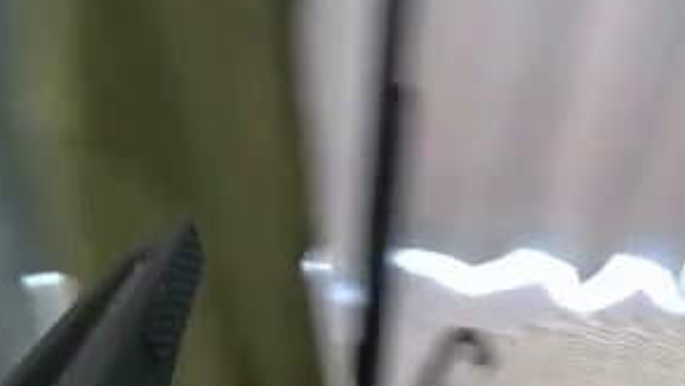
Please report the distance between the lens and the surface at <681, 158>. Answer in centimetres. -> 133.4
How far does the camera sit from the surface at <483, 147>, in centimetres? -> 134.3
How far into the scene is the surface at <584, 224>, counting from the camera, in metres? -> 1.438
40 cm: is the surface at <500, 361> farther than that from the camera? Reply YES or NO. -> YES
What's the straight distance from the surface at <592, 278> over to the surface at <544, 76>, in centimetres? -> 47.9
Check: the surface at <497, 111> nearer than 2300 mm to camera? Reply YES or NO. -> YES
